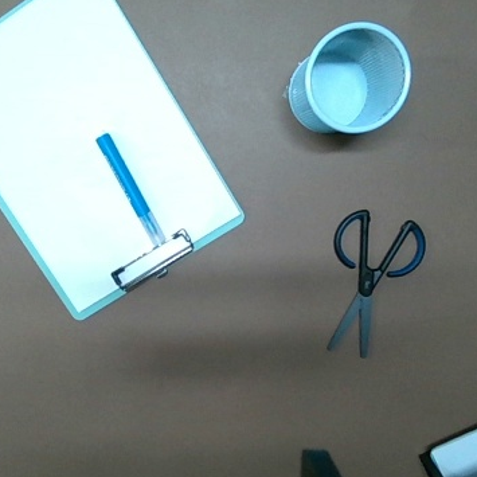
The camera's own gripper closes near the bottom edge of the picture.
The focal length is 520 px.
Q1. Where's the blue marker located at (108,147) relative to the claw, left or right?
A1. left

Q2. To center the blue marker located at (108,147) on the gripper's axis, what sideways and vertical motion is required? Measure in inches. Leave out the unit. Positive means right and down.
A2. [-2.6, -5.7]

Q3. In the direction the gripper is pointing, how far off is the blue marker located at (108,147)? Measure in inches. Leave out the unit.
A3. 15.4

